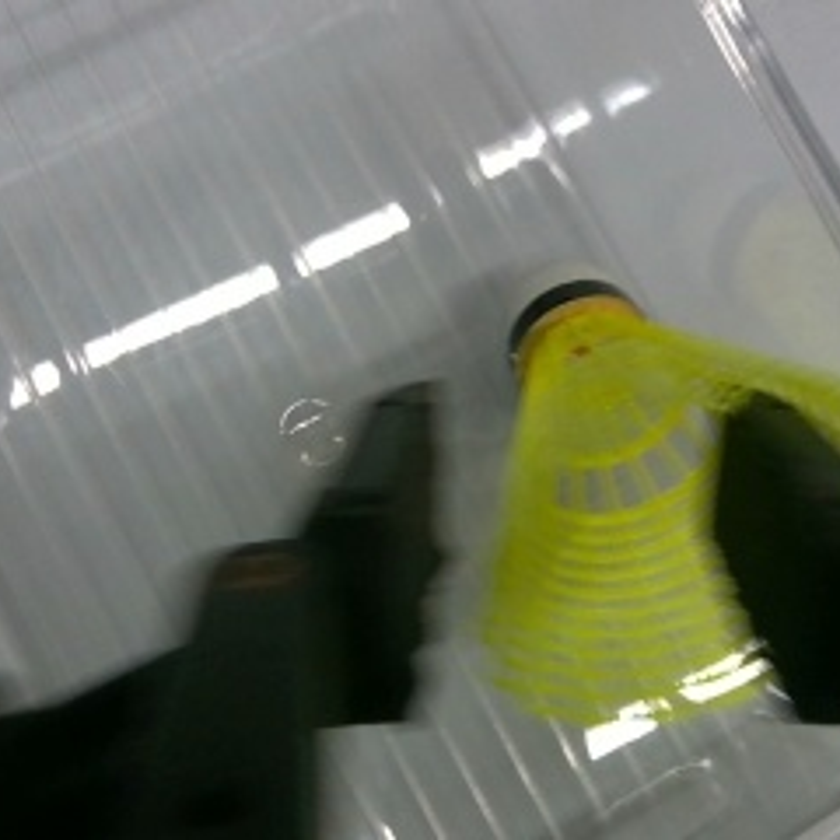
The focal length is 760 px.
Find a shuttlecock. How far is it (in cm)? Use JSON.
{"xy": [617, 638], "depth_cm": 16.1}
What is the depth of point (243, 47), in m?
0.17
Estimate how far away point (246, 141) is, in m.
0.16
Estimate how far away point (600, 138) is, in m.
0.17
